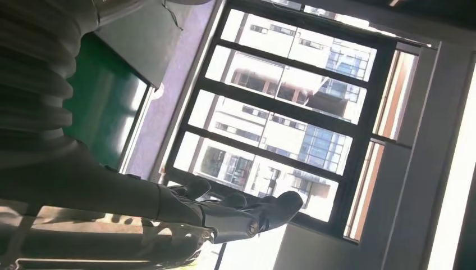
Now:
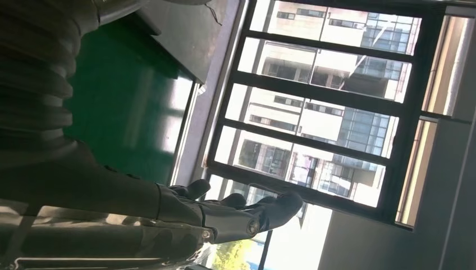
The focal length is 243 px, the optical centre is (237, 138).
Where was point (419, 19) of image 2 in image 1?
[375, 50]
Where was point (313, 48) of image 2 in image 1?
[281, 64]
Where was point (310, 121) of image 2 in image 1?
[275, 133]
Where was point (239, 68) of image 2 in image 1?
[207, 75]
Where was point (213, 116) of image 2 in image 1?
[175, 120]
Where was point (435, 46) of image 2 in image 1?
[388, 75]
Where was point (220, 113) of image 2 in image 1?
[184, 118]
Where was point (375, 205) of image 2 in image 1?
[327, 219]
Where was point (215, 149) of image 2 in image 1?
[174, 155]
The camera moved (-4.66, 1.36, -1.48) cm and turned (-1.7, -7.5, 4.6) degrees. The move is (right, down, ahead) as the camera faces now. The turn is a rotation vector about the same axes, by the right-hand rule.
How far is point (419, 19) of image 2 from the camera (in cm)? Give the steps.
Same point in image 1: (375, 50)
Lens distortion: small
Corrected for the turn = (375, 50) rotated by (1.7, 7.5, -4.6) degrees = (414, 20)
Shift in x = 414 - 419 = -5 px, too small to triangulate
Estimated depth ~ 190.2 cm
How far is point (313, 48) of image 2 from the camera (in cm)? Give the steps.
Same point in image 1: (281, 64)
Lens distortion: small
Corrected for the turn = (281, 64) rotated by (1.7, 7.5, -4.6) degrees = (309, 49)
Shift in x = 309 - 313 = -4 px, too small to triangulate
Estimated depth ~ 208.5 cm
